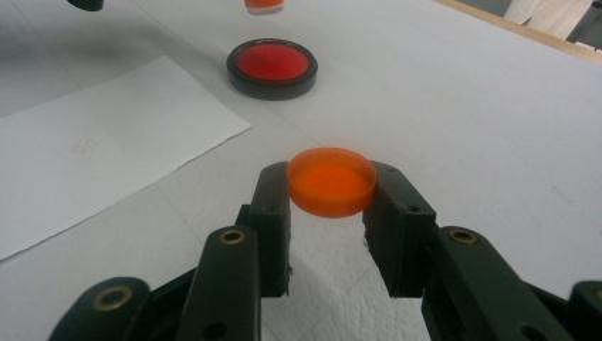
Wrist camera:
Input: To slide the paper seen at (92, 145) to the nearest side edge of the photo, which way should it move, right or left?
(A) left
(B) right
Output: A
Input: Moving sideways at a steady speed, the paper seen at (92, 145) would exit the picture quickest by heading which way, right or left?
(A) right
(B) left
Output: B
